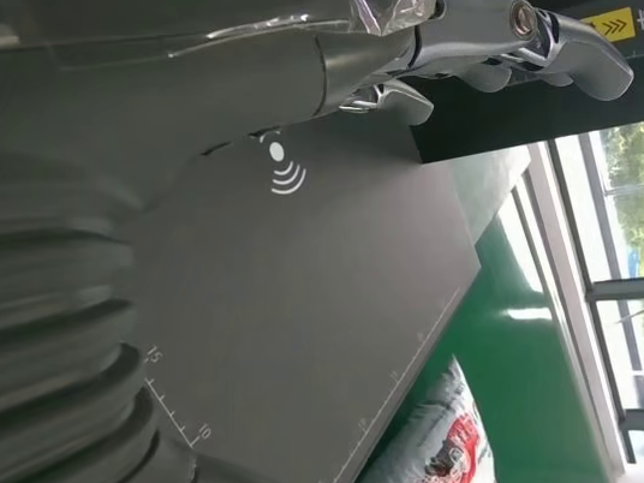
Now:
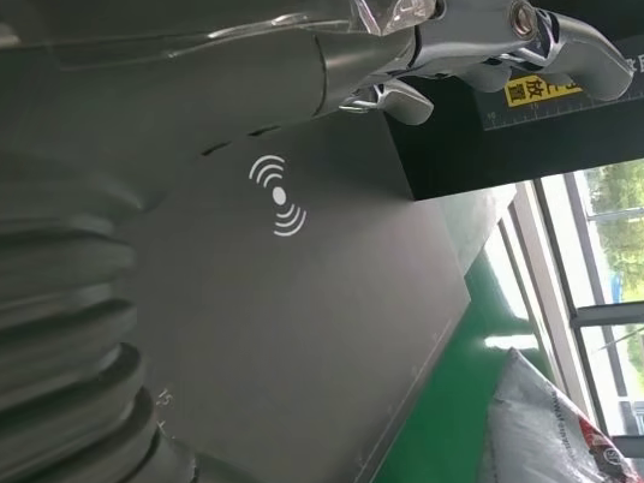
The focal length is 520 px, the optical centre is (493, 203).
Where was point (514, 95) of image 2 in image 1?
hidden
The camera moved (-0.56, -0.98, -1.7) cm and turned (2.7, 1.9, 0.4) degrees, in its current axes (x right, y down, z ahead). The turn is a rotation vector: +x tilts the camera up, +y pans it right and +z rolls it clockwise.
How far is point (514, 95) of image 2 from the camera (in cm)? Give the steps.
Same point in image 1: hidden, so can't triangulate
Depth ≈ 41.4 cm
